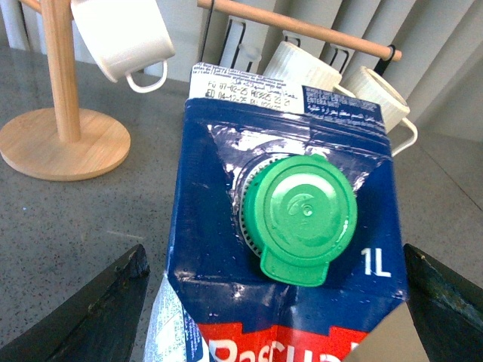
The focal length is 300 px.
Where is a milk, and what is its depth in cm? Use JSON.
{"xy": [286, 227], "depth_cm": 7.3}
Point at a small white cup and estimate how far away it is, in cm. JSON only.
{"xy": [124, 35], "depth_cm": 25.2}
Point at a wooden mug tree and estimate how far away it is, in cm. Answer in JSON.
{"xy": [63, 114], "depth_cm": 30.5}
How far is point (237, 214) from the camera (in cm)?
8.0
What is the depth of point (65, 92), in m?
0.289
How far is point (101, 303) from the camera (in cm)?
7.1
